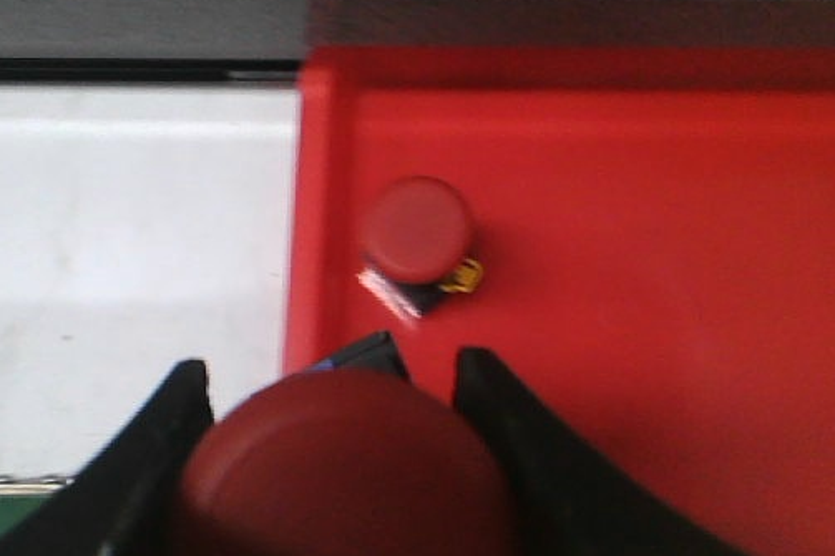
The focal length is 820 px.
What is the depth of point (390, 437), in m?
0.085
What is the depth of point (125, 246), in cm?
35.8
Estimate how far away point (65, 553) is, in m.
0.069
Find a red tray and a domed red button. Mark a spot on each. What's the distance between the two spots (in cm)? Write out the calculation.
Red tray: pixel (666, 196), depth ≈ 35.5 cm
Domed red button: pixel (419, 229), depth ≈ 27.4 cm
Difference in the image plane ≈ 11.6 cm
Depth difference = 35.5 - 27.4 = 8.1 cm
Total distance = √(difference in the image plane² + depth difference²) = √(11.6² + 8.1²) = 14.1 cm
